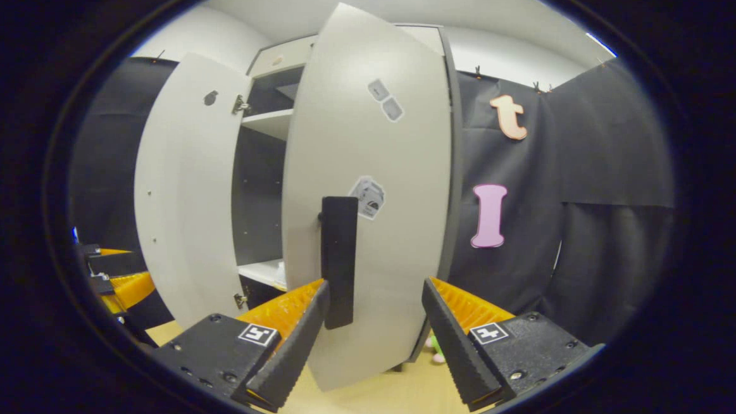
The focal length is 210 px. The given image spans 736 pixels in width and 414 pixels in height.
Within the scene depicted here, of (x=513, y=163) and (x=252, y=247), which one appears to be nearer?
(x=252, y=247)

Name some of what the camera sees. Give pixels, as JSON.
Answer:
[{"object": "black handle", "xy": [338, 259]}]

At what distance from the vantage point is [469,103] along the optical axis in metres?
0.772

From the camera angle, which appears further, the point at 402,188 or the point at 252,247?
the point at 252,247

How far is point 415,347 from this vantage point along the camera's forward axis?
0.329 m

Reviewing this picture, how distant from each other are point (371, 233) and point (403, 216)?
54 mm

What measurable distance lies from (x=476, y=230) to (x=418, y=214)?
64.5 centimetres

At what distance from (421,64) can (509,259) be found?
0.942 metres

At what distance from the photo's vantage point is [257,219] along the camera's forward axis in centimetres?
53.3

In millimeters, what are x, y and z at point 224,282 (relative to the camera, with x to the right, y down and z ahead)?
(-354, 210, 374)

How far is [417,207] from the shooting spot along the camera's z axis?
0.968 ft

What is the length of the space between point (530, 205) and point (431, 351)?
2.647 ft

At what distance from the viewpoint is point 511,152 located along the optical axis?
2.409 feet

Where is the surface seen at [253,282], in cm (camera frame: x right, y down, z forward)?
(-33.7, 25.1, 49.0)

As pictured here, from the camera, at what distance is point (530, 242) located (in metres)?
0.722

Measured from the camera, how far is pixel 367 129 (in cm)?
26.4

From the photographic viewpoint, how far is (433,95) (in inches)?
11.03

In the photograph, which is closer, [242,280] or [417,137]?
[417,137]
